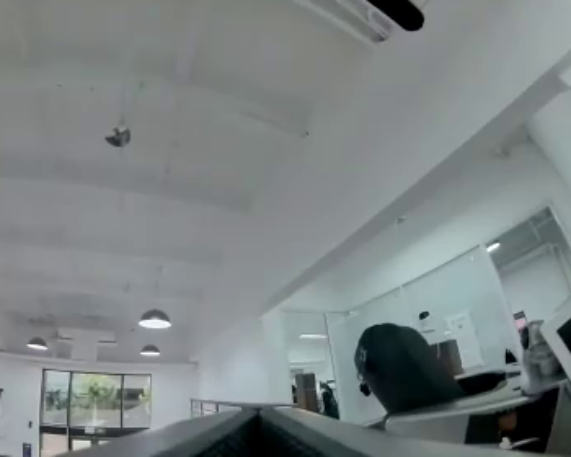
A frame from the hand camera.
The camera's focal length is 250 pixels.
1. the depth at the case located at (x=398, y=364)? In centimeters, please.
16.1 cm
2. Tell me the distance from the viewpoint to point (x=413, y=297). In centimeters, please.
328.4 cm
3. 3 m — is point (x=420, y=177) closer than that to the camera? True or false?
true
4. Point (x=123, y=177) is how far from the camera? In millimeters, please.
2857 mm
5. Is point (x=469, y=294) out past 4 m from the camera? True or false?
false
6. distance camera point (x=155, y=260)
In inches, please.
161.6 in
